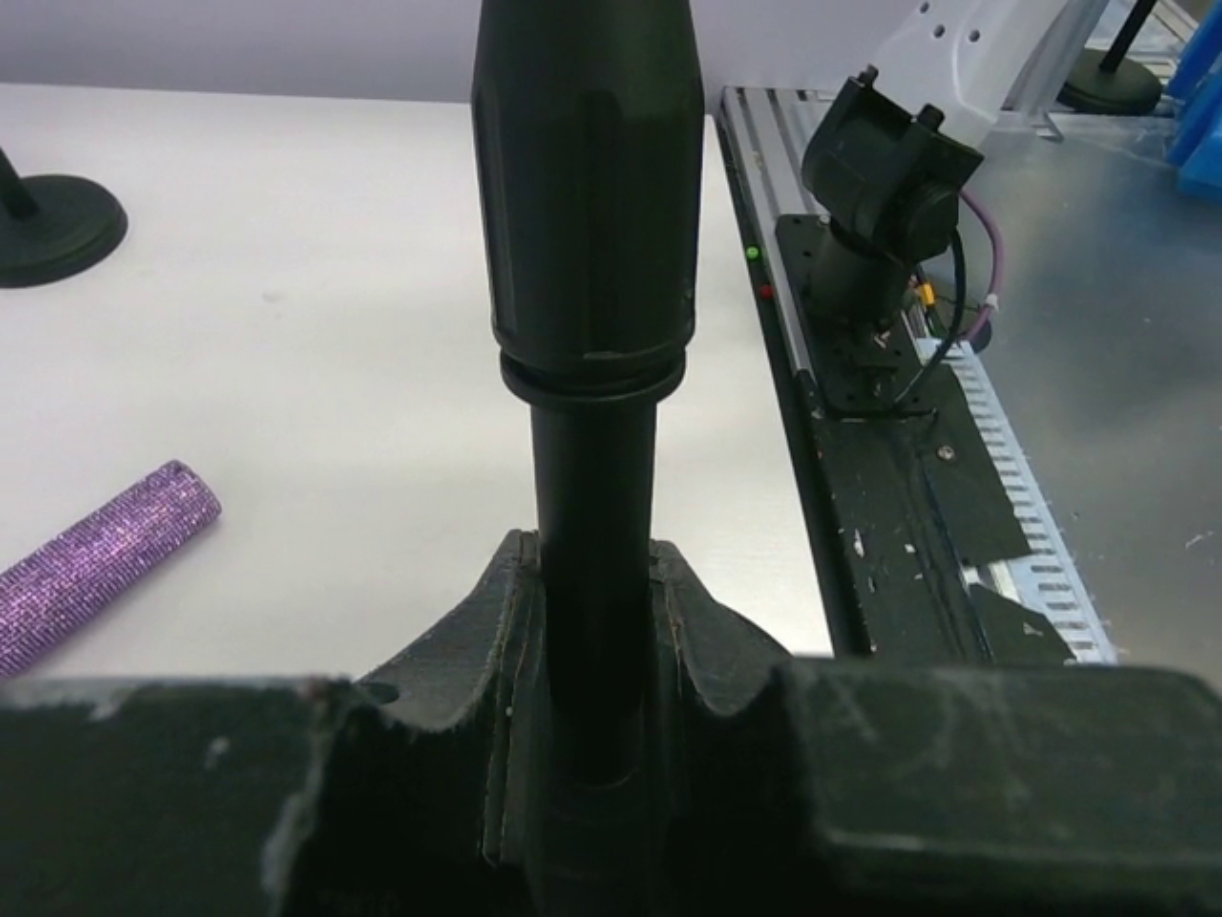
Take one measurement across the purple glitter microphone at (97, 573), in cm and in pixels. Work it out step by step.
Actual size ≈ 3.8 cm
Endpoints: (66, 531), (115, 597)
Size in pixels = √((115 − 66)² + (597 − 531)²) = 82 px
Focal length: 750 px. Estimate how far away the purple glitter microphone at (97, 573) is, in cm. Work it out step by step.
Depth = focal length × actual size ÷ size in pixels = 750 × 3.8 ÷ 82 = 34.8 cm
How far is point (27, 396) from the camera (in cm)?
43.2
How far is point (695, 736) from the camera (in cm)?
7.3
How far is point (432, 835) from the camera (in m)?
0.056
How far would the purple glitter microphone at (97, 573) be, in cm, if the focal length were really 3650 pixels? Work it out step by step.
Depth = focal length × actual size ÷ size in pixels = 3650 × 3.8 ÷ 82 = 169.1 cm
